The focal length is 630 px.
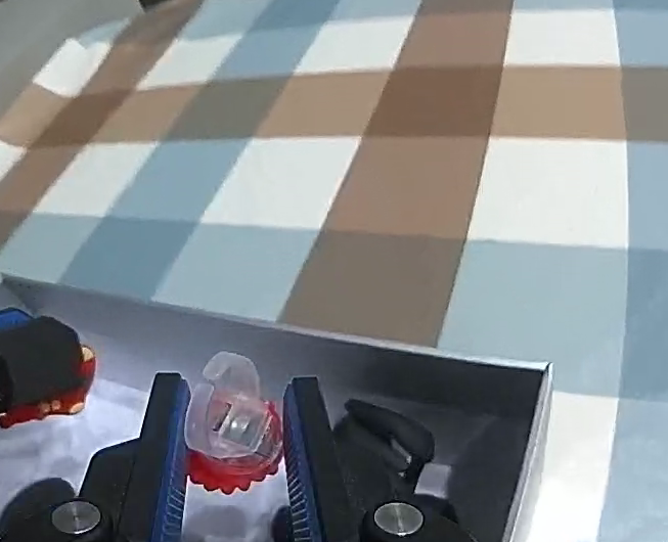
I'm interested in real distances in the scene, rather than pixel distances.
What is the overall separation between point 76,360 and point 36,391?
13 millimetres

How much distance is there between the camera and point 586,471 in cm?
16.9

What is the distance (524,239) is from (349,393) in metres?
0.109

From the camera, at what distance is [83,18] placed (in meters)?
0.491

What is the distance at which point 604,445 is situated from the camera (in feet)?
0.566

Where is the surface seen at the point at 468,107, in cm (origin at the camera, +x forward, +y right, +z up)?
(29.7, 6.7, 7.8)

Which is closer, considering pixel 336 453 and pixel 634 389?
pixel 336 453

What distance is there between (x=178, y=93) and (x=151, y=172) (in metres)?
0.083

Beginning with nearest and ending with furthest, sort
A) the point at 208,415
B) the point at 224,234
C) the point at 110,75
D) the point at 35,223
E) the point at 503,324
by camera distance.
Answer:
the point at 208,415, the point at 503,324, the point at 224,234, the point at 35,223, the point at 110,75

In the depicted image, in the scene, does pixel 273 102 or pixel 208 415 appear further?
pixel 273 102

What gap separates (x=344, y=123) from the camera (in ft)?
1.040

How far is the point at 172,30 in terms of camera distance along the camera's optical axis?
0.465 meters

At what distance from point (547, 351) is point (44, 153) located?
0.347 m

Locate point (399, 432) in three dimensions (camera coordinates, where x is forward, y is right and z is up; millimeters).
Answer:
(147, 16, -38)

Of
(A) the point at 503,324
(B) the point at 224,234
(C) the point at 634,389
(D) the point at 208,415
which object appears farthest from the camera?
(B) the point at 224,234

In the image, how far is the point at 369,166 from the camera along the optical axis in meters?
0.288

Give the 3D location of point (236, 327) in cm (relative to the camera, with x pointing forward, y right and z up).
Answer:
(16.0, -2.5, -1.5)

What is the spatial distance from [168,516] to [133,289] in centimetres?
20.6

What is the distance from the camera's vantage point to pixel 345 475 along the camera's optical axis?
0.094 meters

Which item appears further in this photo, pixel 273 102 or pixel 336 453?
pixel 273 102

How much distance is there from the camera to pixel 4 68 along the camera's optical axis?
0.424 m

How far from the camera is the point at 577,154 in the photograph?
25.5 cm
